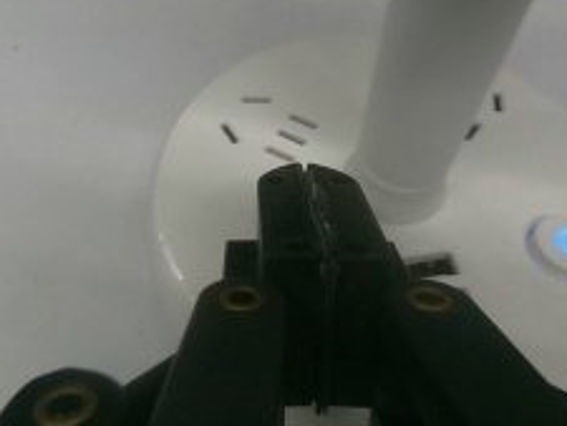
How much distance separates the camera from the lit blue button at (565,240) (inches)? approx. 5.0 in
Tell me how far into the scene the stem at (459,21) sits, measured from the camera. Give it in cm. approx. 8.6 cm
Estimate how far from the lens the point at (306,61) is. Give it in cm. approx. 15.7 cm
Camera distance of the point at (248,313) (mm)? approx. 70 mm
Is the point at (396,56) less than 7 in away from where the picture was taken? yep
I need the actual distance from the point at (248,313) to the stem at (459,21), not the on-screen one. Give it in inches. approx. 2.2 in
